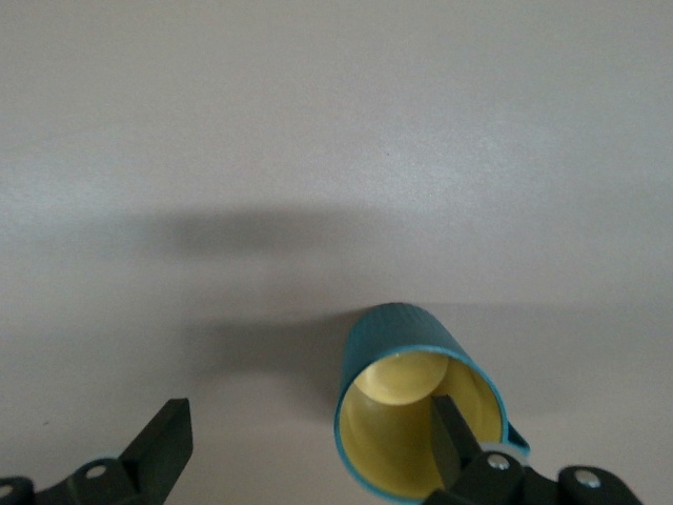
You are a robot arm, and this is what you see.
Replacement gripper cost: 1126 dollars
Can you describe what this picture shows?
A blue-green cup with a yellow interior lies on a plain pale surface, with one of your black gripper fingers reaching into its opening and the other off to the left.
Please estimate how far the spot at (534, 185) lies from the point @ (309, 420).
roughly 220 millimetres
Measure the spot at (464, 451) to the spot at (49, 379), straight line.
roughly 300 millimetres
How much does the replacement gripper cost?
1126 dollars
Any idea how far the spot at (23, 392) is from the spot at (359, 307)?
roughly 249 millimetres
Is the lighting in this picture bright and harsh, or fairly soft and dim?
The lighting is fairly soft and dim, with blurry shadows and faint glare on the surface.
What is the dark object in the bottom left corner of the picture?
One of your gripper's fingers
